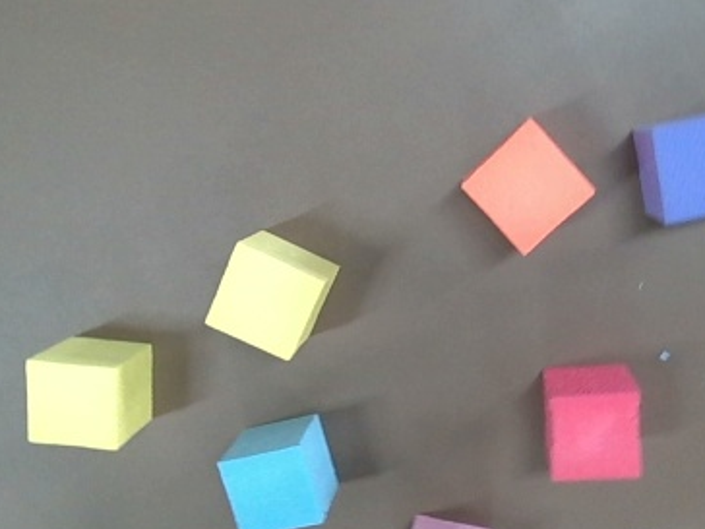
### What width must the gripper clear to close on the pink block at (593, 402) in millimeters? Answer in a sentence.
A grasp on the pink block at (593, 402) requires a jaw opening of about 61 mm.

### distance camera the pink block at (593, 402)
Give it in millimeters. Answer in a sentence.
The camera's distance to the pink block at (593, 402) comes out to 495 mm.

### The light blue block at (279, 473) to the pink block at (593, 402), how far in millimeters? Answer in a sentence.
The pink block at (593, 402) lies at a distance from the light blue block at (279, 473) of about 218 mm.

